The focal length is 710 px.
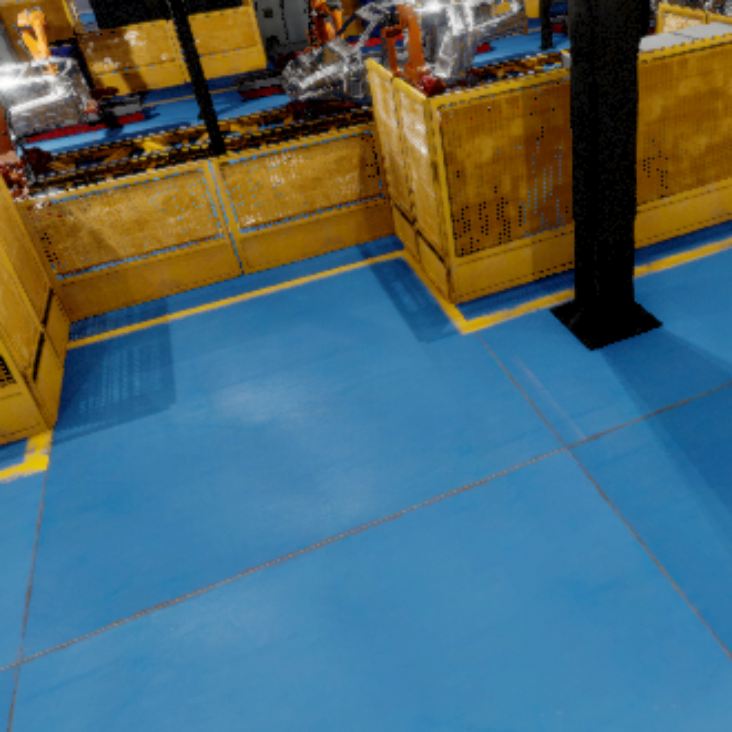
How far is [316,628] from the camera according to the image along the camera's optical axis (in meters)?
4.89

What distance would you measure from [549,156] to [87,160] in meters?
9.83

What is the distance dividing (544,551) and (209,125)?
8.88 metres

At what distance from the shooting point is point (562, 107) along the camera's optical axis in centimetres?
669

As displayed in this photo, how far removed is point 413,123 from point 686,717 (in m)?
5.48

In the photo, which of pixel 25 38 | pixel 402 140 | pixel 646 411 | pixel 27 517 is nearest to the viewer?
pixel 646 411

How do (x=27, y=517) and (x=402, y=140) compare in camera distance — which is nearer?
(x=27, y=517)

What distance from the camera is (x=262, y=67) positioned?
59.0 ft

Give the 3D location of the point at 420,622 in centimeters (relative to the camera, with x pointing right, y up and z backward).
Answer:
(39, -160, -475)

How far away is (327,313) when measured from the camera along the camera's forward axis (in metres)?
7.94

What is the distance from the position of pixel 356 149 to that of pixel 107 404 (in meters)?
3.93

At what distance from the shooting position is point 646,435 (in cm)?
556

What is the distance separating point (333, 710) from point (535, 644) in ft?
4.06

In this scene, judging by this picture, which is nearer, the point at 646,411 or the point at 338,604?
the point at 338,604

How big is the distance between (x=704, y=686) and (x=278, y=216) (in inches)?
262

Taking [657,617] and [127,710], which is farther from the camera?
[127,710]

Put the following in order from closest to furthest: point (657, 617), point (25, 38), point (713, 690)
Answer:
1. point (713, 690)
2. point (657, 617)
3. point (25, 38)

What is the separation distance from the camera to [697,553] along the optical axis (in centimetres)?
465

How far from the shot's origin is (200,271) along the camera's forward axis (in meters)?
8.86

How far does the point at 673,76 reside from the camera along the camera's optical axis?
6.81 m

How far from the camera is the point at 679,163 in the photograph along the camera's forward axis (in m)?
7.42

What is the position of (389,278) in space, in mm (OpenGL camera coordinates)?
(319, 1063, -8323)

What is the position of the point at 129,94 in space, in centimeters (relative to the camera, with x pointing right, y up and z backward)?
(-558, 666, -1760)
